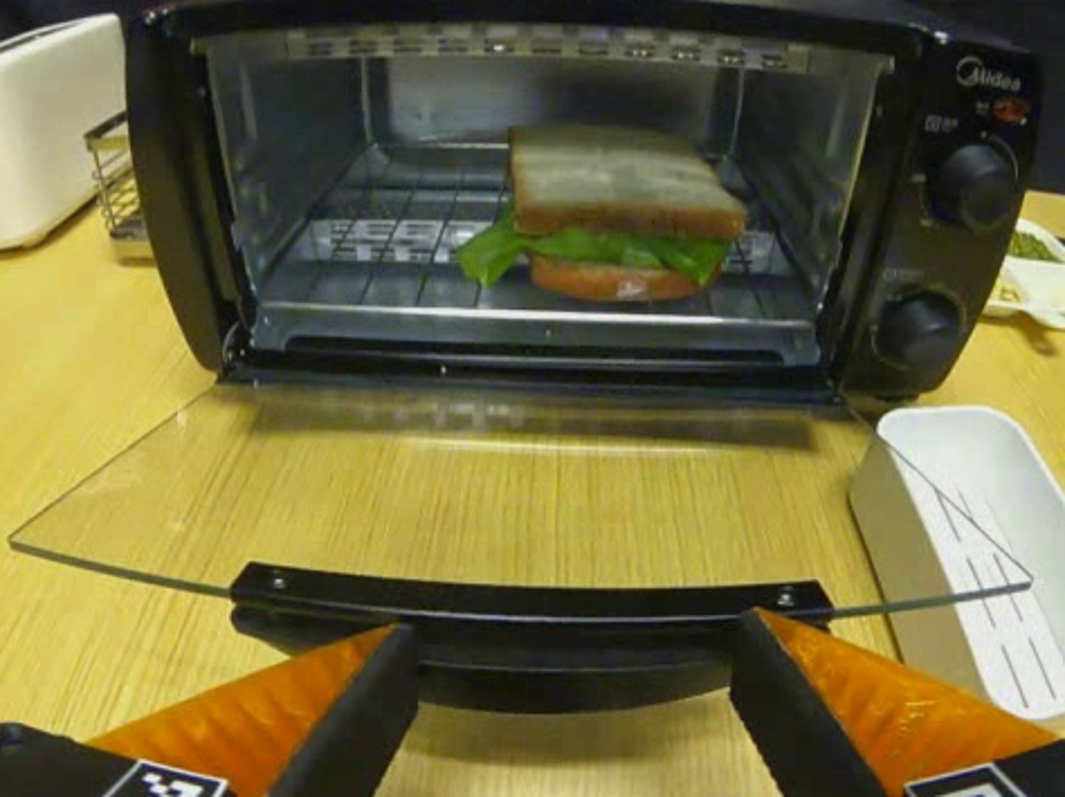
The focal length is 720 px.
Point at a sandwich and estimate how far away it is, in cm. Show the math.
Location: (623, 221)
Endpoints: (513, 199), (737, 233)
Span in the image = sqrt((737 - 513)**2 + (233 - 199)**2) = 227 px
Real span ~ 9.4 cm
Depth = focal length * real span / span in the image = 720 * 9.4 / 227 = 29.8 cm
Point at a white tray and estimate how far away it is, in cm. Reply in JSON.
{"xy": [971, 524], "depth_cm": 24.3}
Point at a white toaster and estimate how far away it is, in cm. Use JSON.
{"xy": [3, 113], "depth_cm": 34.0}
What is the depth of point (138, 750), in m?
0.07
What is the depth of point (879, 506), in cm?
23.5
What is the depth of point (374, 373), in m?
0.29
